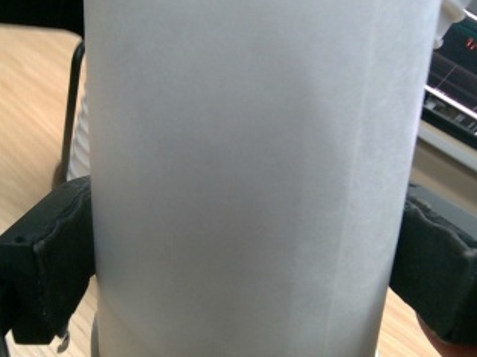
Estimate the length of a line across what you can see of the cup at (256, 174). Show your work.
Actual size: about 6.4 cm
Endpoints: (91, 174), (409, 174)
Size in the image = 409 - 91 = 318 px
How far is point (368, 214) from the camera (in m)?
0.060
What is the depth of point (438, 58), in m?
1.547
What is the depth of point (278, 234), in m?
0.056
